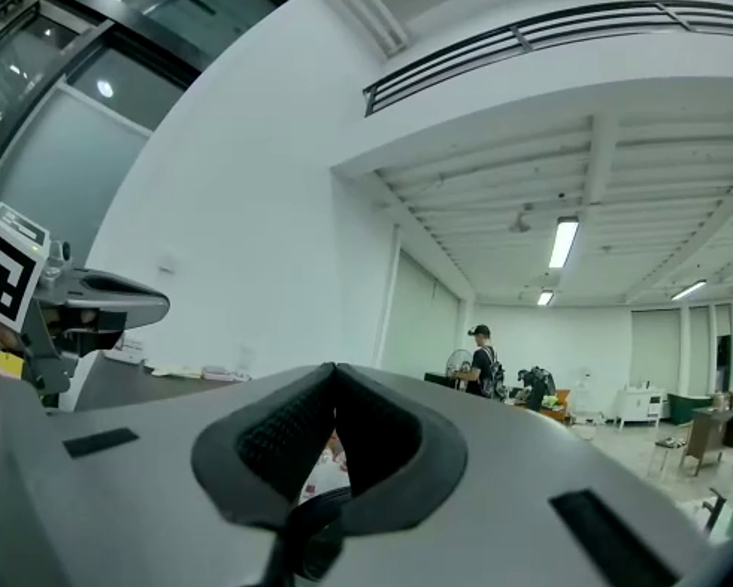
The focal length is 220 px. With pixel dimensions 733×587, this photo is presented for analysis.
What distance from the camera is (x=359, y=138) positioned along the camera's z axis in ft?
5.092

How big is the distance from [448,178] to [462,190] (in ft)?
0.772

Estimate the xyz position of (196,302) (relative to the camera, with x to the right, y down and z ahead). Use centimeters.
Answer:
(-88.2, 7.4, 99.2)

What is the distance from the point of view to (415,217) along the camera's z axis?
273.2cm

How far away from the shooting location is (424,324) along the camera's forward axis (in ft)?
12.418

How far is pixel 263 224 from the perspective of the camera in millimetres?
1265

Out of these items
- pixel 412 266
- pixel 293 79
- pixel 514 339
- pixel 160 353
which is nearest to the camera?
pixel 160 353

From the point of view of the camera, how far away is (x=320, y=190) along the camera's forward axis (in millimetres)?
1613

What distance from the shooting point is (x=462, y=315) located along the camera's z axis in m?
5.413

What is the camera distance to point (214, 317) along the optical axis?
107.6 centimetres

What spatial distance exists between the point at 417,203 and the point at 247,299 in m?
2.087

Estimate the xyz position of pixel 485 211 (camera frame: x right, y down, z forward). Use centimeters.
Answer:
(137.0, -88.1, 231.0)

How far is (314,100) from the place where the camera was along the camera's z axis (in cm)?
145.6

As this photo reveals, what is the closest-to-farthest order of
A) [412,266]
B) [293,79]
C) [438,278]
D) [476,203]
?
[293,79]
[476,203]
[412,266]
[438,278]

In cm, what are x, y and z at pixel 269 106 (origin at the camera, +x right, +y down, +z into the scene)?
(-65.9, -129.5, 115.0)

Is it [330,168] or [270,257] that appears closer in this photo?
[270,257]

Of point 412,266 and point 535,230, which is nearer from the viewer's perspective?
point 535,230

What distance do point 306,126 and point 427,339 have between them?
3609mm

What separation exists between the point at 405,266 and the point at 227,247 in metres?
2.448

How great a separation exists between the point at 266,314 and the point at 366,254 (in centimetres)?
115.2

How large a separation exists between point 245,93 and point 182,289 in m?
1.319

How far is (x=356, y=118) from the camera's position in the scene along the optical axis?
191.7 cm

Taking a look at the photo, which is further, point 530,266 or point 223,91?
point 530,266
